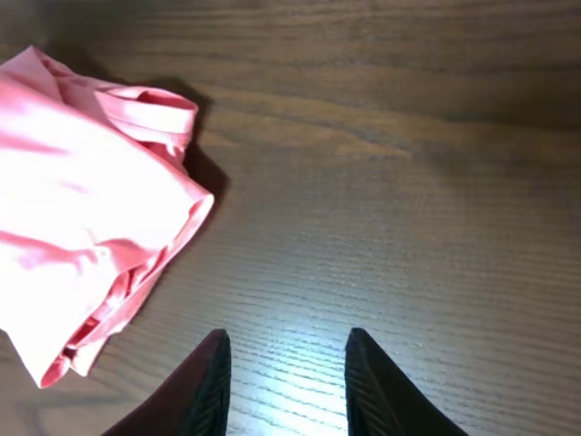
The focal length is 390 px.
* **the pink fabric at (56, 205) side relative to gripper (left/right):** left
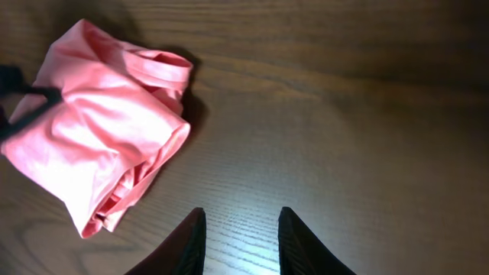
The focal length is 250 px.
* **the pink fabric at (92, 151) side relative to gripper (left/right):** left
